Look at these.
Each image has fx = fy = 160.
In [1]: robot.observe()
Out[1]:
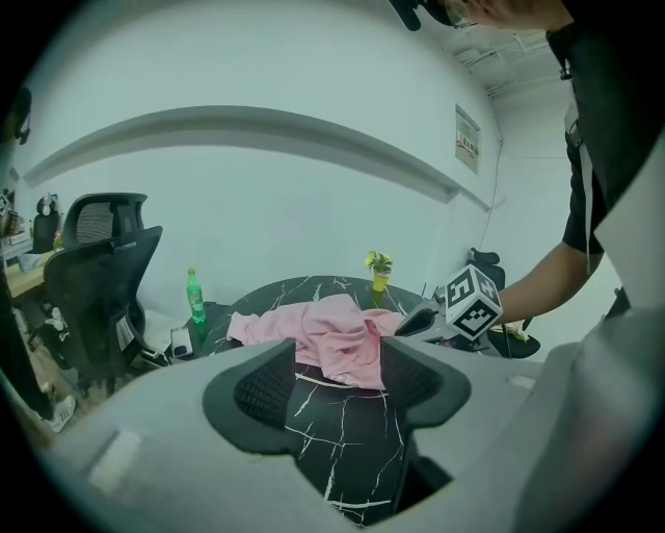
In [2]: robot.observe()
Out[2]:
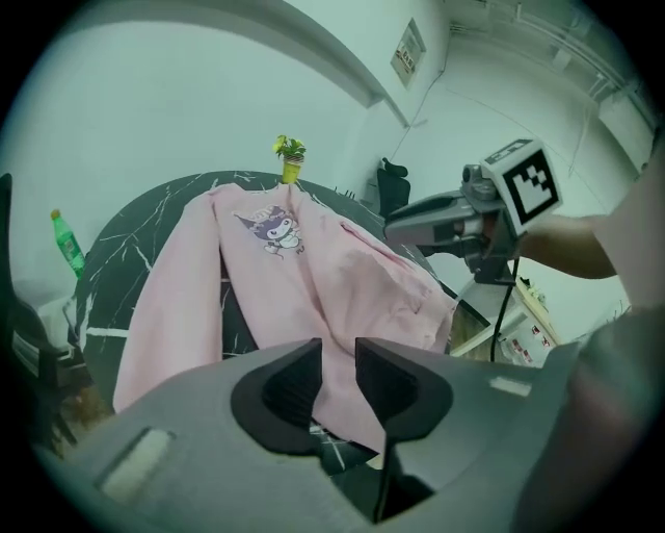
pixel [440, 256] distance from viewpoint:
1.70 metres
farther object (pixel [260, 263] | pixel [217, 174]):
Pixel [217, 174]
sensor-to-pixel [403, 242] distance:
0.17 metres
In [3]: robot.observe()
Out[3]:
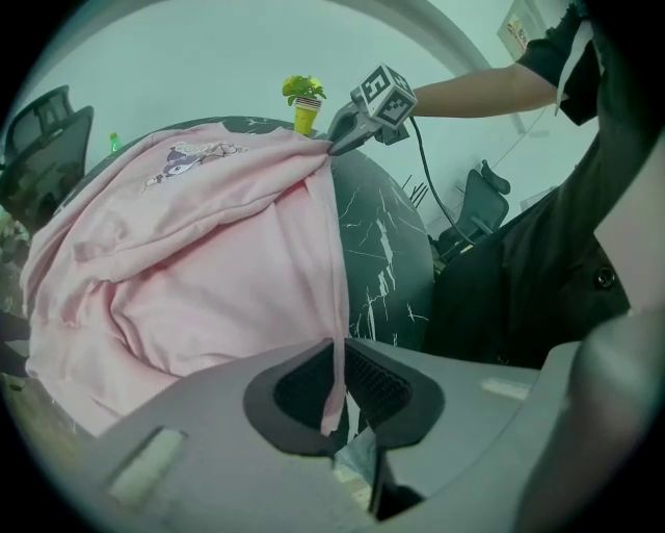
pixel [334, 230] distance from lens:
0.16 metres
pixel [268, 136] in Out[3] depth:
0.27 metres
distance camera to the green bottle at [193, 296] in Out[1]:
0.51 metres
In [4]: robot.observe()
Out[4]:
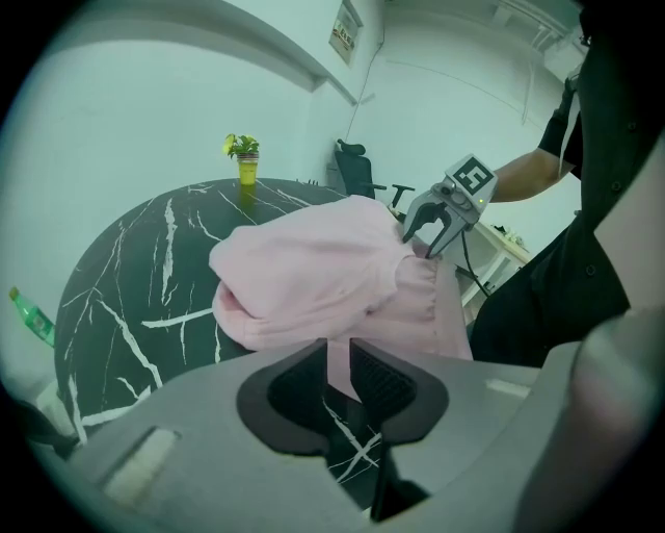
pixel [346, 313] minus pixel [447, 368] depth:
0.09 metres
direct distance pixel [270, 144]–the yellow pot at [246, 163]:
0.70 metres
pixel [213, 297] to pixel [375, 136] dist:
1.99 metres
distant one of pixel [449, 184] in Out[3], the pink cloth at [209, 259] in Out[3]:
Pixel [449, 184] in Out[3]
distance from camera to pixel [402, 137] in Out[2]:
1.43 metres
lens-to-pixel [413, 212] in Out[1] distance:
1.11 metres
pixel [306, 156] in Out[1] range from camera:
0.79 metres
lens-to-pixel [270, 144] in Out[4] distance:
0.88 metres
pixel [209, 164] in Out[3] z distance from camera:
0.15 metres
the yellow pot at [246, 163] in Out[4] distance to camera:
0.41 metres
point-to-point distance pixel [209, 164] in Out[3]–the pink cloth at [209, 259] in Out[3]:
0.14 metres
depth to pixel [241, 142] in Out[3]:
0.24 metres
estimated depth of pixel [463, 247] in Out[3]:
0.75 metres
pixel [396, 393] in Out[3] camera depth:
0.05 metres
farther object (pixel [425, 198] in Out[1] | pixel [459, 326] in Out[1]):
Pixel [425, 198] in Out[1]
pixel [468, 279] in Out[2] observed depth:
1.56 metres
